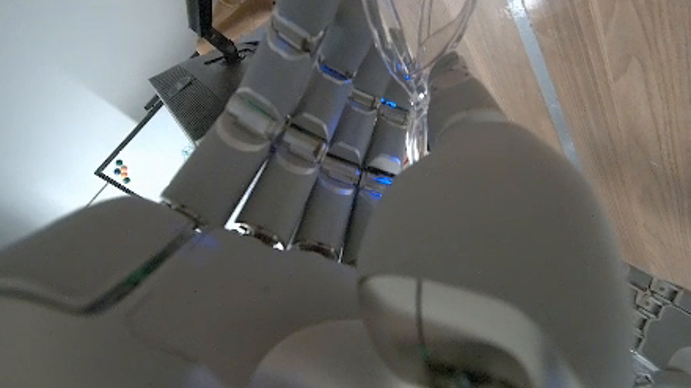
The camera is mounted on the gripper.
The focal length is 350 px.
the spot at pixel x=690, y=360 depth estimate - 33.0 cm
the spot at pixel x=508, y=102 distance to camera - 47.3 cm
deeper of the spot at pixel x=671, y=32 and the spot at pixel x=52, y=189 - The spot at pixel x=52, y=189
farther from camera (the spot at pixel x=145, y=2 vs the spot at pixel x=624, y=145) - The spot at pixel x=145, y=2
